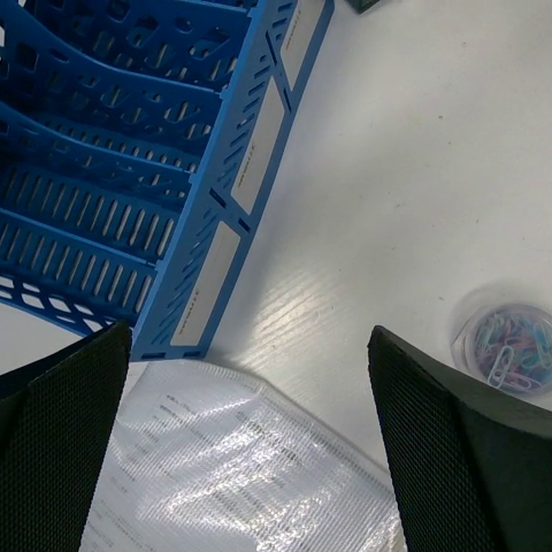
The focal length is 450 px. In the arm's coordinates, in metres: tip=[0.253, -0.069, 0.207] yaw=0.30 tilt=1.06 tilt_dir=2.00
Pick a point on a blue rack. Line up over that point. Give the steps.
Blue rack: pixel (87, 112)
Going straight down, the gripper lands at: (316, 345)
Error right in the image ≈ -0.185 m
Error up in the image ≈ 0.192 m
Image right, in the arm's axes = (cos(yaw), sin(yaw)) = (cos(0.30), sin(0.30)) = (0.955, 0.296)
Image up, in the arm's axes = (-sin(yaw), cos(yaw)) = (-0.296, 0.955)
Move = error right × image right + error up × image up = -0.185 × (0.955, 0.296) + 0.192 × (-0.296, 0.955) = (-0.234, 0.129) m
New position = tip + move = (0.253, -0.069) + (-0.234, 0.129) = (0.019, 0.060) m
Distance to move = √((-0.234)² + 0.129²) = 0.267 m
Lined up already (within 0.02 m)? 0.267 ≥ 0.02, so no
